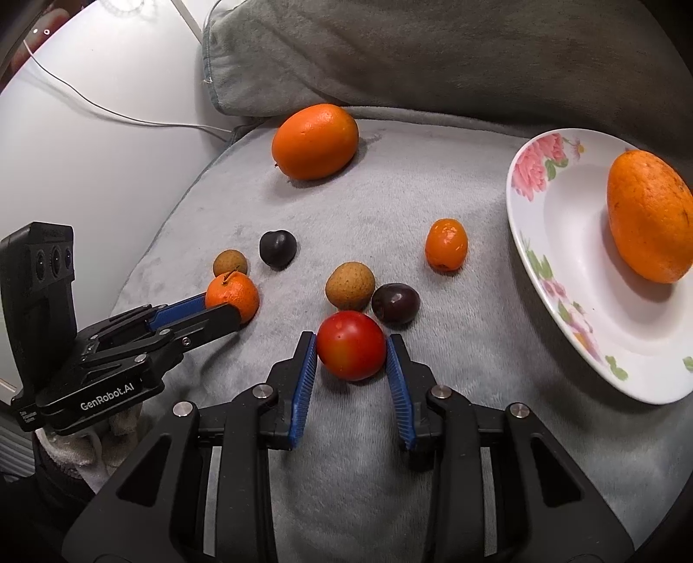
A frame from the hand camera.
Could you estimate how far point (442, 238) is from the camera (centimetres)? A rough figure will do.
Estimated at 13cm.

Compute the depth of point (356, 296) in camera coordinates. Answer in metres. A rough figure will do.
Approximately 0.13m.

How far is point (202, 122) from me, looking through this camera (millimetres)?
Somewhere near 315mm.

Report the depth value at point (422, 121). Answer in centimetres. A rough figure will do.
Depth: 22cm.

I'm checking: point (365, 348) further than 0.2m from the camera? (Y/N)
N.

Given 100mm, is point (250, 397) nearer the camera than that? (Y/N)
Y.

